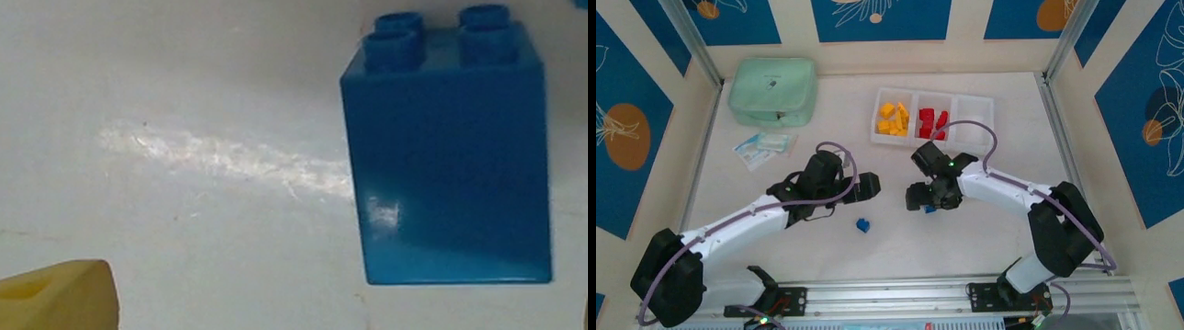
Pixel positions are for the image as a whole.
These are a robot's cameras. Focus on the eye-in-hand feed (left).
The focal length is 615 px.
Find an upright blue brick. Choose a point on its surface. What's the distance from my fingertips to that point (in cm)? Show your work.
Where the fingertips would meet: pixel (354, 293), depth ~ 9.4 cm
Upright blue brick: pixel (447, 166), depth ~ 9.8 cm
Forward = object depth - fingertip depth = 9.8 - 9.4 = 0.4 cm
Right of the fingertips ~ 1.5 cm
Down from the fingertips ~ -1.9 cm
Distance = sqrt(forward**2 + right**2 + down**2) = sqrt(0.4**2 + 1.5**2 + (-1.9)**2) = 2.5 cm
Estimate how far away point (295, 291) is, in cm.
14.8
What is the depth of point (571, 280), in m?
0.14
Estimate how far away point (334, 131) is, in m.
0.13
